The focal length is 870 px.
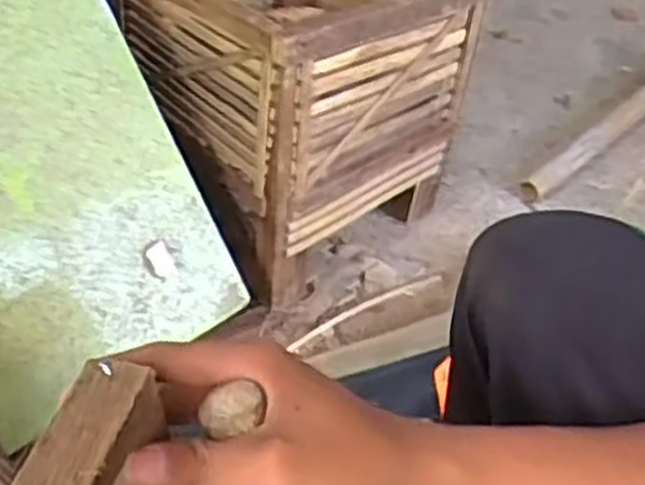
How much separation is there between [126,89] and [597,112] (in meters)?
0.938

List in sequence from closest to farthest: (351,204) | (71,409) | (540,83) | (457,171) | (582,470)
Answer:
(71,409), (582,470), (351,204), (457,171), (540,83)

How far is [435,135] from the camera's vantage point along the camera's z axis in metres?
1.161

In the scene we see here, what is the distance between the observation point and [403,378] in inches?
41.04

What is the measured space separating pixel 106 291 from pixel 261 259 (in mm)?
211

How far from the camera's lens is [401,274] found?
117.7 cm

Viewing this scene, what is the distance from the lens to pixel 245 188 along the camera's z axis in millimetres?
1017

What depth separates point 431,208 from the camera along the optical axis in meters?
1.277

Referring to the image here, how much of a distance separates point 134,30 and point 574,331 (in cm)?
76.5

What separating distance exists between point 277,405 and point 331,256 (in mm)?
808

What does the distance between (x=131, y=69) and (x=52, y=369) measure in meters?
0.329

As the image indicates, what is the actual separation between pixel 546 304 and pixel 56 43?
63.9 centimetres

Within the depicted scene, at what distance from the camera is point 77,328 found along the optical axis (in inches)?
35.85

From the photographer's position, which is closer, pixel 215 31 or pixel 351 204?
pixel 215 31

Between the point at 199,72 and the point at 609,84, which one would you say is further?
the point at 609,84

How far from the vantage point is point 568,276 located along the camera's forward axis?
1.530 feet

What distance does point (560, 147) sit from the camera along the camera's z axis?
1.475m

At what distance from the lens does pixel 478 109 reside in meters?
1.429

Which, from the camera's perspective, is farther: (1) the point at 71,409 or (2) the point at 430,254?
(2) the point at 430,254

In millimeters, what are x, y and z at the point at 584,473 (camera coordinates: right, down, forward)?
(108, 95, 374)

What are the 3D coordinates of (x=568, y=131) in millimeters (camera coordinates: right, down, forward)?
(420, -190, 1503)

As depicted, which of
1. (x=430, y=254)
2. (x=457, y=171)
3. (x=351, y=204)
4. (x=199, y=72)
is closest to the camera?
(x=199, y=72)

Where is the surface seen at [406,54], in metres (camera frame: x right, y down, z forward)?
(0.099, -0.221, 1.019)
